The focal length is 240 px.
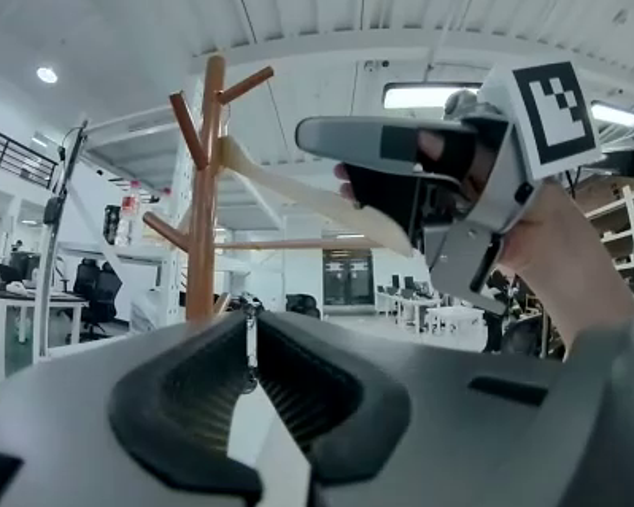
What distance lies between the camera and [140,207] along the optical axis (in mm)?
629

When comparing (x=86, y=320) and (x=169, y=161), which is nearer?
(x=169, y=161)

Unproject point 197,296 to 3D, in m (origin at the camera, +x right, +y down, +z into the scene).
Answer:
(-0.134, 0.055, 0.257)

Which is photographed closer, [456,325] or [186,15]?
[186,15]

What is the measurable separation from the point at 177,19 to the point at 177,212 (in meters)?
1.42

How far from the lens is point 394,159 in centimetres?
13.6

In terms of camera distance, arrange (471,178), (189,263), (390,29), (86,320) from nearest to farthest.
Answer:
(471,178) → (189,263) → (390,29) → (86,320)

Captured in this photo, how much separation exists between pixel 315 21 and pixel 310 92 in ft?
2.40

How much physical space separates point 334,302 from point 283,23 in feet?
16.39

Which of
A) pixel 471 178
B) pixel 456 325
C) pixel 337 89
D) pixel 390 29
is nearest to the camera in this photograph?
pixel 471 178

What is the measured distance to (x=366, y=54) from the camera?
1.24 meters

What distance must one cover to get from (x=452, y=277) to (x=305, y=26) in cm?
174.4

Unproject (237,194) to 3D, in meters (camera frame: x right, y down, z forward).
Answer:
(-0.466, -0.344, 1.335)

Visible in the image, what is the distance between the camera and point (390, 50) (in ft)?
3.95

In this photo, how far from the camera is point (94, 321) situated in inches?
87.38

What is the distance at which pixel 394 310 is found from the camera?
17.935 ft

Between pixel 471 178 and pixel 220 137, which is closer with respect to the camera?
pixel 471 178

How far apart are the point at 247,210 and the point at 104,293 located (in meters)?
2.43

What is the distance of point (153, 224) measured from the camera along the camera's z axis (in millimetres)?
264

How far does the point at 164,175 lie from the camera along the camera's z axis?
992 millimetres

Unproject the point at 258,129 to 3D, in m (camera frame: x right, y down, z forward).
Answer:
(-0.597, -1.340, 2.305)

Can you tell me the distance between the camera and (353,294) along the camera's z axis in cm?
536.6

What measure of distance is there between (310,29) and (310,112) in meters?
0.97
